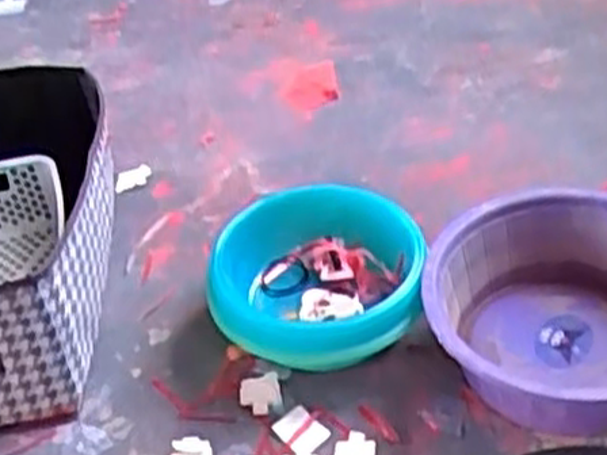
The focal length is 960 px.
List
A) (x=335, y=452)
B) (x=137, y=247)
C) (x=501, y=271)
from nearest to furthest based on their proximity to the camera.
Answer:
(x=335, y=452)
(x=501, y=271)
(x=137, y=247)

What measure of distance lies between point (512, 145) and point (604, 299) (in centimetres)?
32.9

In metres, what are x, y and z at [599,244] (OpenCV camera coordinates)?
(0.327, 0.019, 1.043)

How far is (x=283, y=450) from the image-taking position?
3.185 feet

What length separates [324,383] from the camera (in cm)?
103.0

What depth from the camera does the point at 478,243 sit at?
104.5 centimetres

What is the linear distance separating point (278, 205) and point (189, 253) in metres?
0.20

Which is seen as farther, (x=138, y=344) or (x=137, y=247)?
(x=137, y=247)

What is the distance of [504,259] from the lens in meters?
1.06

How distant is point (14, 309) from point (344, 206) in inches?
14.26

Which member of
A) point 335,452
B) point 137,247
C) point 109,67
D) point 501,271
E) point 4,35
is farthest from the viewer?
point 4,35

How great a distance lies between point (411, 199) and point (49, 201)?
19.38 inches

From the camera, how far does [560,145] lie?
131.1 cm

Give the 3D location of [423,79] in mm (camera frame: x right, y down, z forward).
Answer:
(181, -224, 1442)

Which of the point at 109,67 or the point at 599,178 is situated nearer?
the point at 599,178

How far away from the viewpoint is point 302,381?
103.3 cm

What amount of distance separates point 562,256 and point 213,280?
15.22 inches

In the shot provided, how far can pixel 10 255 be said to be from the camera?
132.5 cm

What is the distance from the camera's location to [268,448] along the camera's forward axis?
974mm

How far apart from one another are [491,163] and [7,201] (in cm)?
65.2

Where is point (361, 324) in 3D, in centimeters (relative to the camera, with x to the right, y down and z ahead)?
(5.8, 9.7, 96.3)

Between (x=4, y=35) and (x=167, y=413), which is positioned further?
(x=4, y=35)

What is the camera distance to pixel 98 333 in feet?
3.65
